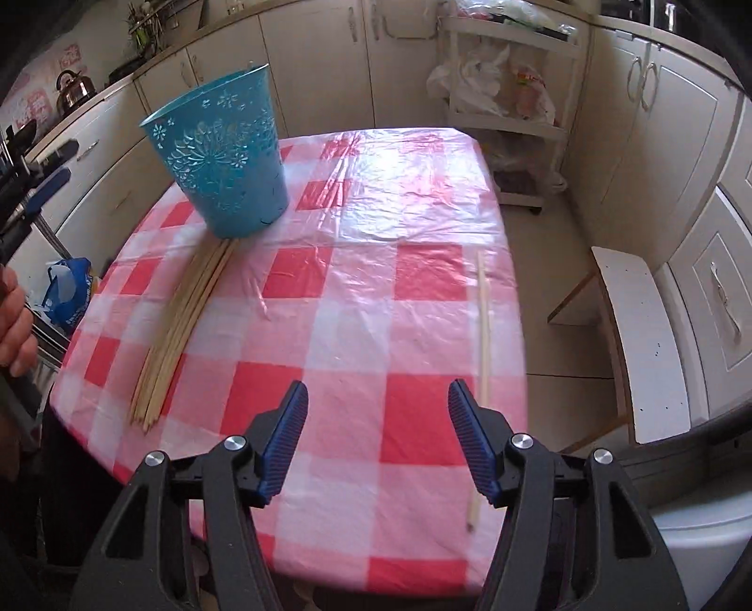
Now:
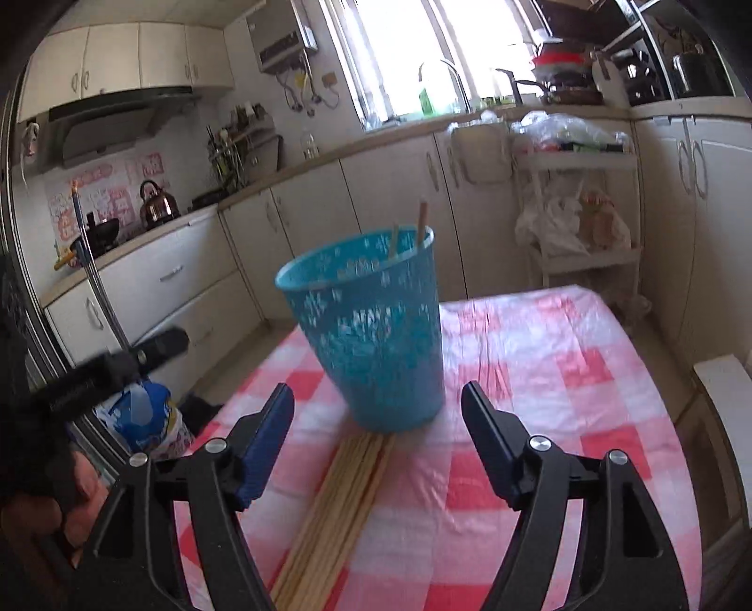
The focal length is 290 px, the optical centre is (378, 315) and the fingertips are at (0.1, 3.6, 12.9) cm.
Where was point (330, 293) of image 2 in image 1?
[166, 120]
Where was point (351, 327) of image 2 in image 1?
[184, 146]
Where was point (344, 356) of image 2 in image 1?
[183, 172]
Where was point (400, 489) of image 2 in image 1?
[231, 282]
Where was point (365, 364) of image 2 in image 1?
[199, 177]
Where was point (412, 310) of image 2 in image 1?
[234, 127]
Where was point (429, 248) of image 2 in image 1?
[257, 75]
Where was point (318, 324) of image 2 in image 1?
[163, 147]
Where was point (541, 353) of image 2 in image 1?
[388, 175]
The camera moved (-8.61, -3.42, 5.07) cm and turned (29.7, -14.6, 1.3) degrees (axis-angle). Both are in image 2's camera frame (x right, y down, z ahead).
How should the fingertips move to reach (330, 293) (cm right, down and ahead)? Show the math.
Same point in image 1: (166, 120)
Lens distortion: too large to triangulate
Estimated depth ~ 17.4 cm
Right of the camera = (x - centre x) * depth / focal length = (330 - 378) * 17.4 / 290 = -2.9 cm
Down from the camera = (y - centre y) * depth / focal length = (293 - 315) * 17.4 / 290 = -1.3 cm
From the fingertips = (right, down, depth) - fingertips = (-2.9, -1.3, 17.4) - (0.1, 3.6, 12.9) = (-3.0, -4.9, 4.5) cm
Would closing now pinch that exact spot? no
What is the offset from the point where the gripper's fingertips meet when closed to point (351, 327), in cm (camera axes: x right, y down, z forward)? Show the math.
Same point in image 1: (184, 146)
Lens distortion: too large to triangulate
Estimated depth ~ 18.8 cm
Right of the camera = (x - centre x) * depth / focal length = (351 - 378) * 18.8 / 290 = -1.8 cm
Down from the camera = (y - centre y) * depth / focal length = (327 - 315) * 18.8 / 290 = 0.8 cm
From the fingertips = (right, down, depth) - fingertips = (-1.8, 0.8, 18.8) - (0.1, 3.6, 12.9) = (-1.9, -2.8, 5.9) cm
Would closing now pinch that exact spot? no
